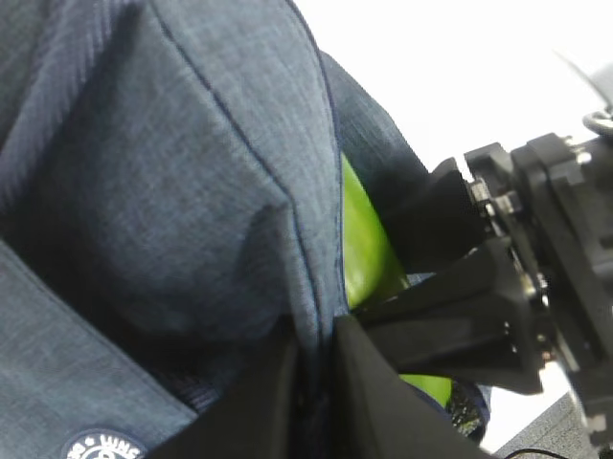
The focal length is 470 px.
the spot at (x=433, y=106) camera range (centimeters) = 39.3
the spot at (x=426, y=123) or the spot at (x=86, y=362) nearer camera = spot at (x=86, y=362)
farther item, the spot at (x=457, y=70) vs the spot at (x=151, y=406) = spot at (x=457, y=70)
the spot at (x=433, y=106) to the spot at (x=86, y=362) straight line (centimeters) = 34.5
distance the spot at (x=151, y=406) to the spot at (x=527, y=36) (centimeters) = 46.4
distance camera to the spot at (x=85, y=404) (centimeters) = 12.1
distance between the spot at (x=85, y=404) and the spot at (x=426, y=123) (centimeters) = 33.2
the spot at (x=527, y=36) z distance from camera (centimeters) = 44.8
